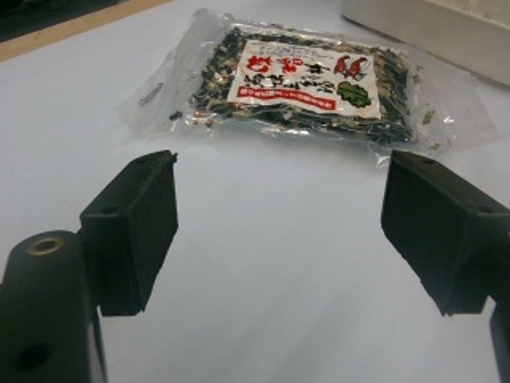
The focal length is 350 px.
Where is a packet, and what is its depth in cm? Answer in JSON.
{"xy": [274, 80], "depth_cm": 28.5}
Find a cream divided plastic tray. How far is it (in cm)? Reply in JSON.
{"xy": [504, 37], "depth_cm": 29.6}
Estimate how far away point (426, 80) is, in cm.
30.3
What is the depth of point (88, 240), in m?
0.074
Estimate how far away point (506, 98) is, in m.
0.318
